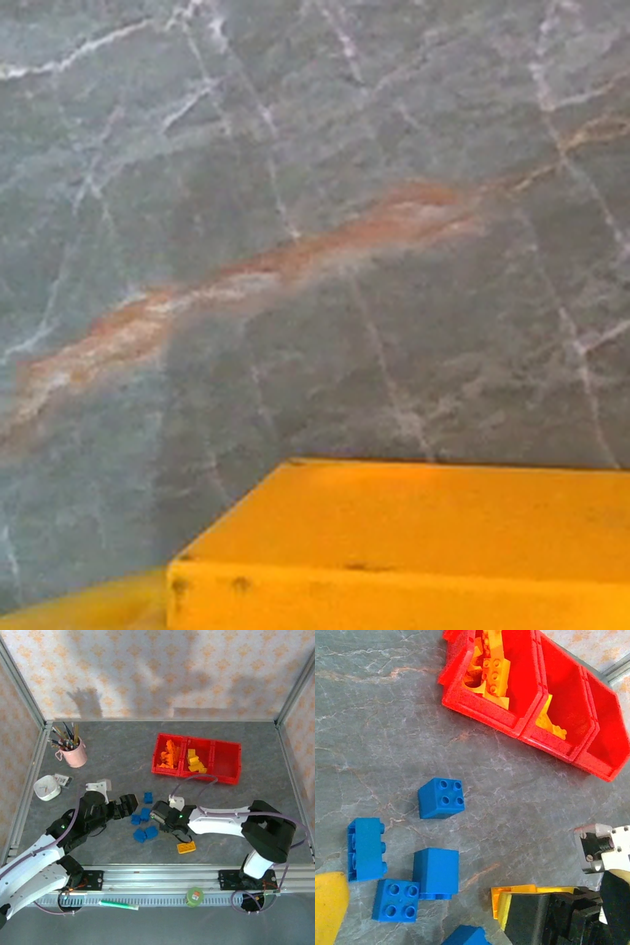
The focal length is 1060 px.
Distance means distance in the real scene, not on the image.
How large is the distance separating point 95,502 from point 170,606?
4.1cm

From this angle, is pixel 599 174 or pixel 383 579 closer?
pixel 383 579

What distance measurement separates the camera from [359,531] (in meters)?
0.087

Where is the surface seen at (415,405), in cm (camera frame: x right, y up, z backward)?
(1.0, -0.9, -10.8)

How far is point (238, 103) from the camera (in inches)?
4.35

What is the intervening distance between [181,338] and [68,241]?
0.016 metres

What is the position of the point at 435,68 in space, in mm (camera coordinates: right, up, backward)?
(12, 25, -104)

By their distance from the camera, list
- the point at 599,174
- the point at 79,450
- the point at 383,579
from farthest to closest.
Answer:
the point at 79,450 → the point at 599,174 → the point at 383,579

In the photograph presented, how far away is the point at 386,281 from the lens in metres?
0.108

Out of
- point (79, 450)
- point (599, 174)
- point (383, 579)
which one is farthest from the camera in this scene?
point (79, 450)

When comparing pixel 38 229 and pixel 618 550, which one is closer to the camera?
pixel 618 550

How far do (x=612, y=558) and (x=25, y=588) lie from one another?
71 millimetres

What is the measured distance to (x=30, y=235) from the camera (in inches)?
4.69

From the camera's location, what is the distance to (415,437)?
0.109 metres

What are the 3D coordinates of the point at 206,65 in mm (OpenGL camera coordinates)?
(-11, 26, -111)

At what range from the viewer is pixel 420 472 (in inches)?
4.12

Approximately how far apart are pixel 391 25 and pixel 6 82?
43mm

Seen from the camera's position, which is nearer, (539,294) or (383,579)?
(383,579)

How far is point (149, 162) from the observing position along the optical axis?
0.114m

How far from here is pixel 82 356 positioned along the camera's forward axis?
0.390 ft

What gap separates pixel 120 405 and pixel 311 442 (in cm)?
2.1

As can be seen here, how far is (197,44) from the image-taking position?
11.1 centimetres
